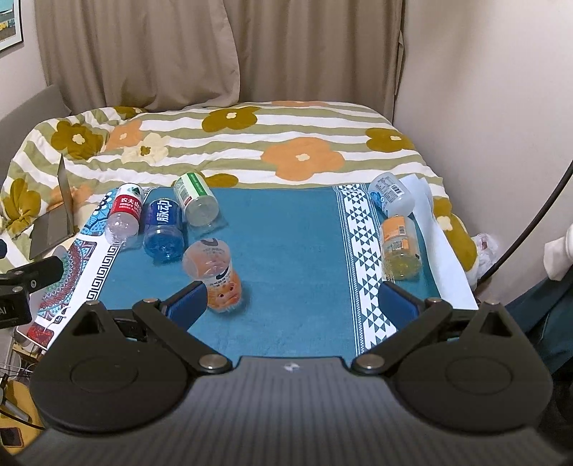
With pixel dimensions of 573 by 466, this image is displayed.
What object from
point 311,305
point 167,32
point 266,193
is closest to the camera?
point 311,305

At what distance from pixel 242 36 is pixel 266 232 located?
1.24 m

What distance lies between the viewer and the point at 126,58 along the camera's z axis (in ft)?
3.73

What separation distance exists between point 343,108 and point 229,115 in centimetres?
58.1

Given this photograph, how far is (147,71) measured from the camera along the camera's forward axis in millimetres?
1256

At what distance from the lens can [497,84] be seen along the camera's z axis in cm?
58.1

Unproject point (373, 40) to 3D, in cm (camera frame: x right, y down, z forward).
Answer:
(46.4, -100.4, 119.4)

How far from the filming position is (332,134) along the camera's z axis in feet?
3.47

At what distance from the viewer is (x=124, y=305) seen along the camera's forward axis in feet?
1.09

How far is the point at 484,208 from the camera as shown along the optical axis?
759 mm

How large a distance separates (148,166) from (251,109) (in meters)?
0.56

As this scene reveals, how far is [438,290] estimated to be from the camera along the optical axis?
1.026ft

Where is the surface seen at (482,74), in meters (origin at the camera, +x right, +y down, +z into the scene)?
(0.666, -0.506, 0.639)

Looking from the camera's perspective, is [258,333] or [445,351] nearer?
[445,351]

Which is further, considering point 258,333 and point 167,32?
point 167,32

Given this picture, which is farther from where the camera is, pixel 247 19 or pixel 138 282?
pixel 247 19

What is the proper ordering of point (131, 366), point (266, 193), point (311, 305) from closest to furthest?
point (131, 366) < point (311, 305) < point (266, 193)

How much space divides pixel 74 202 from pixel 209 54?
0.98 meters

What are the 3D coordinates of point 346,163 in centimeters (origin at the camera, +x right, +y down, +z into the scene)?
(19.5, -19.6, 90.6)

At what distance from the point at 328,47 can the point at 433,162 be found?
0.83 meters

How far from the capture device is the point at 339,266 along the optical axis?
1.281ft

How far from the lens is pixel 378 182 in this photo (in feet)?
1.50

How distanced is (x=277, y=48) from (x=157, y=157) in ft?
2.84
